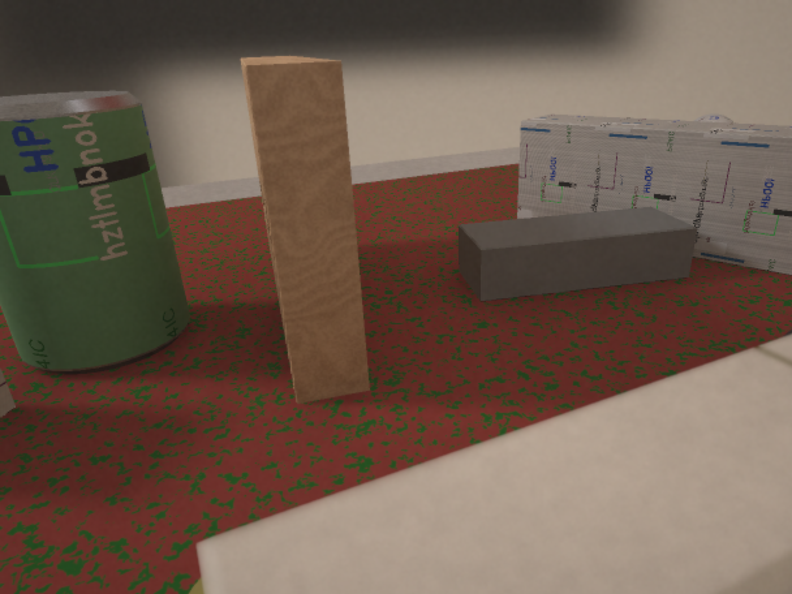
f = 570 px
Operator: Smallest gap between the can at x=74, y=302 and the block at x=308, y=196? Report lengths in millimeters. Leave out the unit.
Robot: 44
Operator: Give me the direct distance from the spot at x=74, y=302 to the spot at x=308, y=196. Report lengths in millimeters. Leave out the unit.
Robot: 115
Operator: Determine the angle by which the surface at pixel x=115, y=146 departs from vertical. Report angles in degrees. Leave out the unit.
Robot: 0
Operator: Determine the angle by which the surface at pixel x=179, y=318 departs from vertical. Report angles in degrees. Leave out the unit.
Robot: 0
